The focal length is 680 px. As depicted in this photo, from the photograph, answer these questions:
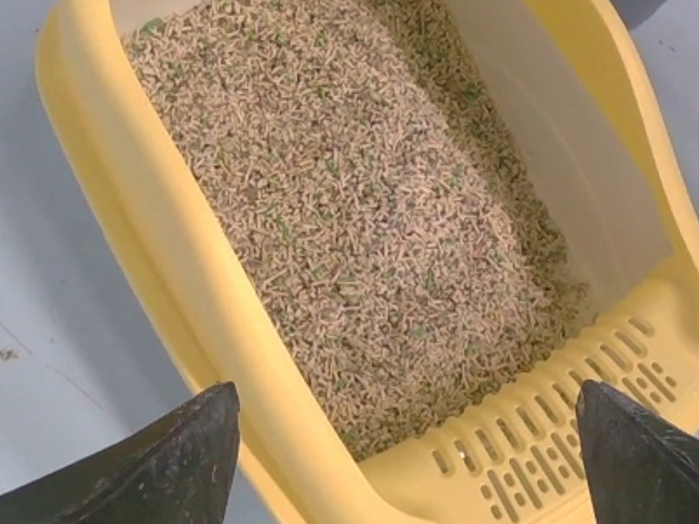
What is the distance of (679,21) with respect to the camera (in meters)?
0.547

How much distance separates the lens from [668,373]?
327 millimetres

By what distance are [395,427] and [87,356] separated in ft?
0.557

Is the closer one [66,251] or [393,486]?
[393,486]

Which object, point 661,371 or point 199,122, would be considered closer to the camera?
point 661,371

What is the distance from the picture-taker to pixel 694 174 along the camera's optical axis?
1.616 ft

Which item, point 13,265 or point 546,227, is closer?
point 13,265

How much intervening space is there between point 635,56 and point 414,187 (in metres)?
0.137

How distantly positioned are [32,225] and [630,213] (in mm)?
333

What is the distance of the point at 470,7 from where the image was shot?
451 mm

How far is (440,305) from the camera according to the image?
0.390 metres

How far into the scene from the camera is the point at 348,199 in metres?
0.400

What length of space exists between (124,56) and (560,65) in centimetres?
24.7

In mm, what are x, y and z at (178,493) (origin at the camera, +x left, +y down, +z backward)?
(29, 39, -115)

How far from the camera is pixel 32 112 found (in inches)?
16.41

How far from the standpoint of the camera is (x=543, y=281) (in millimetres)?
426

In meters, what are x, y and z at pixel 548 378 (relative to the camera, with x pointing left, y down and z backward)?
(-0.100, 0.058, -0.329)

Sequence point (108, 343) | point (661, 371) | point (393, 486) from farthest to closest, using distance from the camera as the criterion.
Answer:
1. point (108, 343)
2. point (661, 371)
3. point (393, 486)

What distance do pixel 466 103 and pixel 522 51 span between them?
0.172ft

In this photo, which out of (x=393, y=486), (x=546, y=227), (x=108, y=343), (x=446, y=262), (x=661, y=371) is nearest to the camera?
(x=393, y=486)

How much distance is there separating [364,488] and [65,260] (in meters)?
0.220

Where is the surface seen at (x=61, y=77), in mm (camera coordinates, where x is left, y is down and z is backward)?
(127, -81, -322)

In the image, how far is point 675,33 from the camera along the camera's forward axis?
21.32 inches
